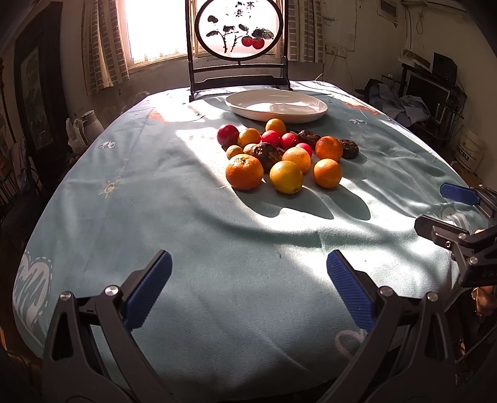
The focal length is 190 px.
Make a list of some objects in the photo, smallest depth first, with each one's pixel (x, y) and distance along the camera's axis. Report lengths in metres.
1. orange fruit: [286, 176]; 0.209 m
2. orange fruit: [244, 172]; 0.215 m
3. orange fruit: [327, 172]; 0.217 m
4. orange fruit: [298, 155]; 0.238 m
5. dark brown wrinkled fruit: [267, 154]; 0.248 m
6. orange fruit: [327, 147]; 0.264 m
7. orange fruit: [233, 150]; 0.270 m
8. dark brown wrinkled fruit: [351, 150]; 0.281 m
9. orange fruit: [248, 136]; 0.295 m
10. dark brown wrinkled fruit: [311, 138]; 0.302 m
11. orange fruit: [277, 125]; 0.316 m
12. white oval plate: [261, 105]; 0.473 m

